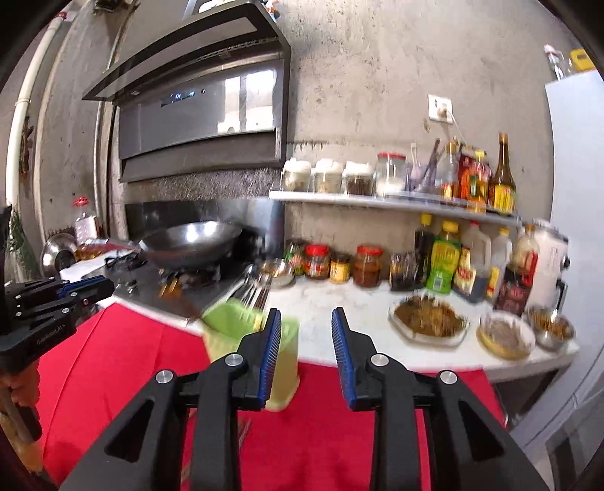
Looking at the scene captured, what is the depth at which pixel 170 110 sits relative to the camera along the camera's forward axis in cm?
69.0

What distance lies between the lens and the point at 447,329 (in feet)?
1.525

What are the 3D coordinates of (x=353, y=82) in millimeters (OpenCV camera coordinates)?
(162, -577, 596)

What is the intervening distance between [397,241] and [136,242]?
1.267 m

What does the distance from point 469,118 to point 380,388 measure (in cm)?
87.6

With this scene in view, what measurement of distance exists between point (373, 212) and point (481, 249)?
1.275 ft

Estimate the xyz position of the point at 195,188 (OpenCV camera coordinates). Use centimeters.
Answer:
(-44.6, -28.5, 84.9)

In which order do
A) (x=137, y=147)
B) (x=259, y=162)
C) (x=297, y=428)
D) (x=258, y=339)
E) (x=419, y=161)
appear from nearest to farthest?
(x=258, y=339) < (x=297, y=428) < (x=419, y=161) < (x=259, y=162) < (x=137, y=147)

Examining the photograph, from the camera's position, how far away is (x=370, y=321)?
564mm

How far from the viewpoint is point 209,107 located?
2.178ft

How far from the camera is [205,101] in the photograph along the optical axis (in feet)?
2.156

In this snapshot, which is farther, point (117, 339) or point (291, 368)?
point (117, 339)

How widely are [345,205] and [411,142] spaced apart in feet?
1.023

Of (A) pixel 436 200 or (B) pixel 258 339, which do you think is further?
(A) pixel 436 200

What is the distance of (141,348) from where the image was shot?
39.9 cm

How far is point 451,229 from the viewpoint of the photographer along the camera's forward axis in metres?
0.625

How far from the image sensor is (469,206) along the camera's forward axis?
21.55 inches

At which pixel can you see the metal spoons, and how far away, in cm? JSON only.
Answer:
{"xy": [253, 286], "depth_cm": 72.3}
